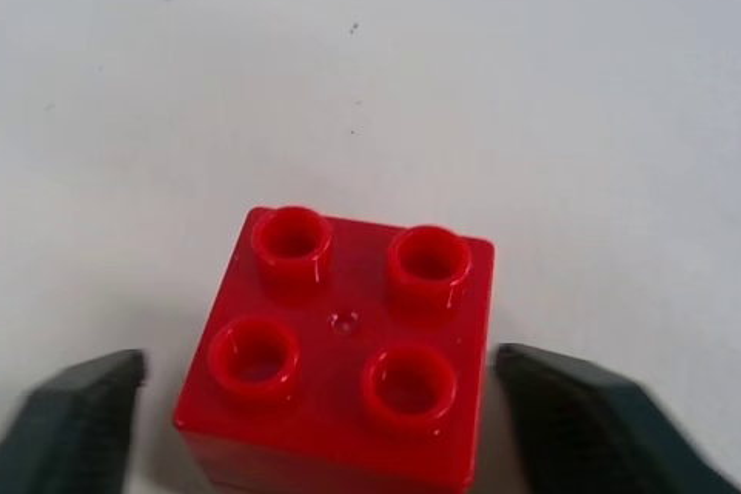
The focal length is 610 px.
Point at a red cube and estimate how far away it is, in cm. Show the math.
Pixel: (341, 376)
Opposite edges: (201, 338), (479, 407)
Size in the image = √((479 − 201)² + (407 − 338)²) = 286 px
Physical size ≈ 3.6 cm
Distance = focal length × physical size ÷ size in the image = 610 × 3.6 ÷ 286 = 7.7 cm
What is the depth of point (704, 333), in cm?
11.4
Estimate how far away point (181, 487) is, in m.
0.106
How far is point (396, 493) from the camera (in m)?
0.073
